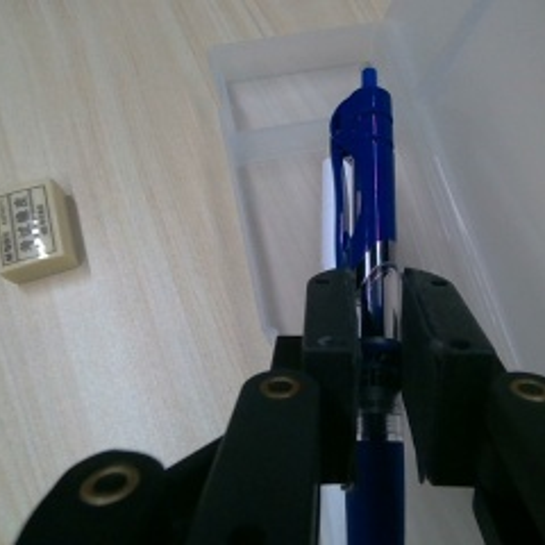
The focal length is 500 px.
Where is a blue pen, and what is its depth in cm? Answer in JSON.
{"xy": [362, 121], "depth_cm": 10.3}
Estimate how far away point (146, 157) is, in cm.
19.6
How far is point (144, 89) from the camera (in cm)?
20.7
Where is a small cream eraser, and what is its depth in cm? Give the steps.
Position in the image: (35, 230)
Opposite edges: (23, 188), (41, 275)
Apparent size = sqrt((41 - 23)**2 + (275 - 188)**2) = 89 px
True size ~ 3.2 cm
Distance = focal length * true size / apparent size = 500 * 3.2 / 89 = 18.0 cm
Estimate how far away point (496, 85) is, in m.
0.150
